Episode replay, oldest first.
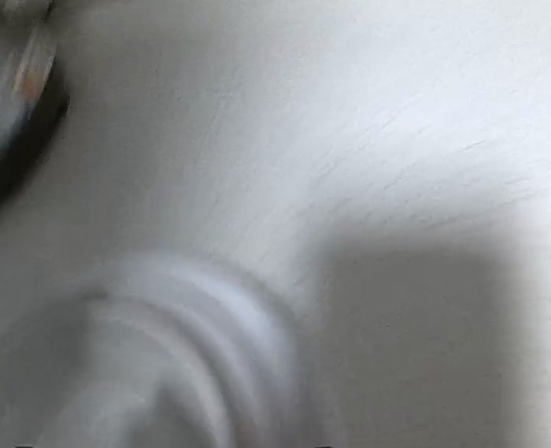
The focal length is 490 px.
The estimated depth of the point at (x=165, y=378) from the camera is 18.6 cm.
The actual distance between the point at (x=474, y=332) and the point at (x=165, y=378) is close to 12.6 cm.
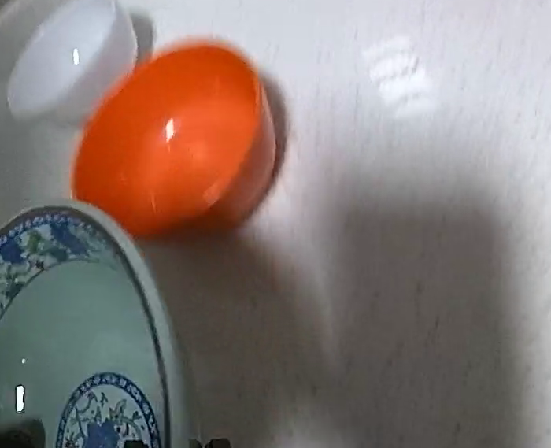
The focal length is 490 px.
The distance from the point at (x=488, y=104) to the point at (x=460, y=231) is 6.3 cm.
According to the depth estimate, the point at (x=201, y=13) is 31.2 cm from the camera.
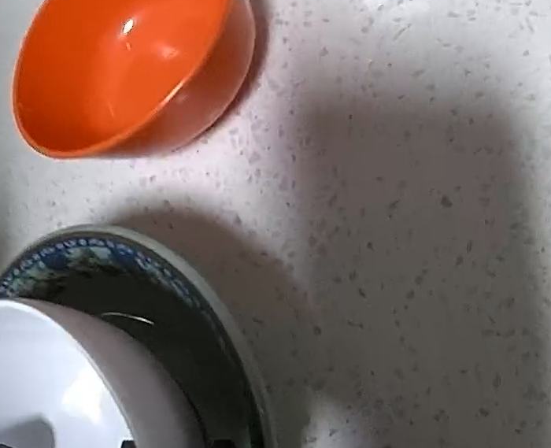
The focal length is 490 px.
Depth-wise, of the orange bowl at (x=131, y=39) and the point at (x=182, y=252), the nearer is the point at (x=182, y=252).
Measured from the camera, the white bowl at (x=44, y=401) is 15.4 cm away.
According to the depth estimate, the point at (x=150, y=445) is 10.0 cm from the camera.
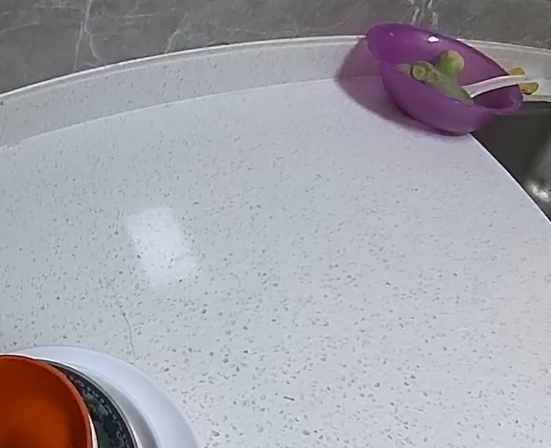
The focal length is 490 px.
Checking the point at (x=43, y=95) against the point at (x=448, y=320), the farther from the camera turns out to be the point at (x=43, y=95).
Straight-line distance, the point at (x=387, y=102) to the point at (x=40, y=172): 43.5 cm.
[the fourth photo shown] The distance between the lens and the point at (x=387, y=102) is 61.0 cm.
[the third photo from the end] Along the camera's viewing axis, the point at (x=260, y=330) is 20.4 cm out.
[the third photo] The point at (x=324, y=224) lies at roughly 15.5 cm from the camera.
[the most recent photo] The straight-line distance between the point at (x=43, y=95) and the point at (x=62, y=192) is 12.5 cm.
